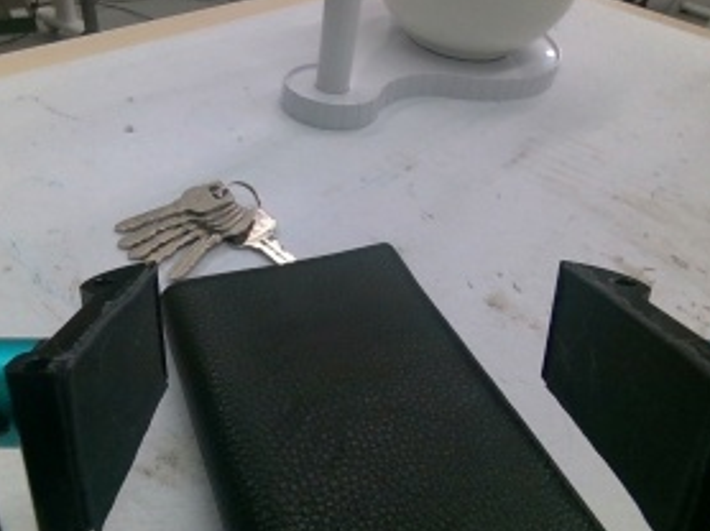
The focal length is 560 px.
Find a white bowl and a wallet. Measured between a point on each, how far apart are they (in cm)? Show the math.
White bowl: pixel (473, 21), depth ≈ 34.4 cm
Wallet: pixel (394, 491), depth ≈ 14.9 cm
Gap across the image ≈ 23.7 cm
Depth gap = 34.4 - 14.9 = 19.5 cm
Total distance = sqrt(gap across the image^2 + depth gap^2) = sqrt(23.7^2 + 19.5^2) = 30.7 cm
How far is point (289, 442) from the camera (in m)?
0.156
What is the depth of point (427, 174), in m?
0.296
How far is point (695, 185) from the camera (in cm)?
32.0
